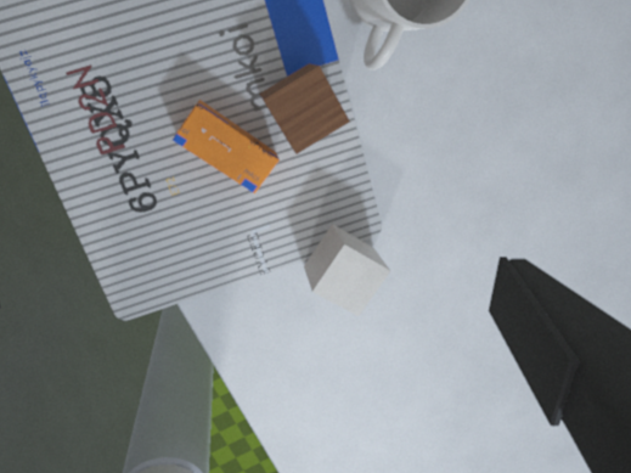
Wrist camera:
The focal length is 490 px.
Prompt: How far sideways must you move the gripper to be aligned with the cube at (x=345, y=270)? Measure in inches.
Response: Right 2.0 in.

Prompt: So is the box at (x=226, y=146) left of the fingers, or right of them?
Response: Left.

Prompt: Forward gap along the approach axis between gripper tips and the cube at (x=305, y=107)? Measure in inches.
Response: 11.7 in.

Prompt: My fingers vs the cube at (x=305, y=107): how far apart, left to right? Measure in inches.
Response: Right 0.6 in.

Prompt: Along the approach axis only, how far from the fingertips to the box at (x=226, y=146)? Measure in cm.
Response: 30.0 cm.

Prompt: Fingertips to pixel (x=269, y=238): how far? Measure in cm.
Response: 37.3 cm.

